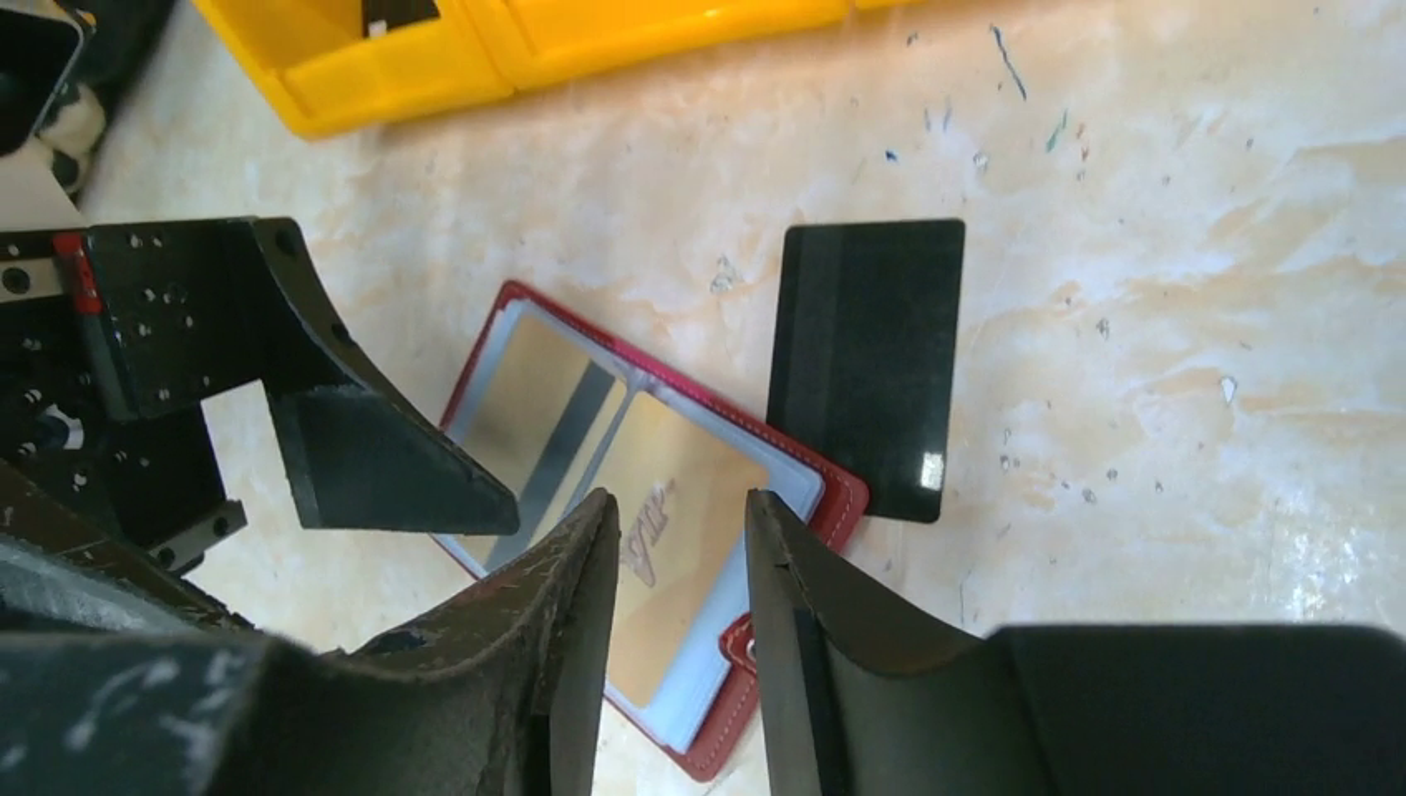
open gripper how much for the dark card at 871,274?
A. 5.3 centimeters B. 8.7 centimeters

A.

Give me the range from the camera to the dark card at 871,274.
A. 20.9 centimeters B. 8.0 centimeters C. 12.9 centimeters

A.

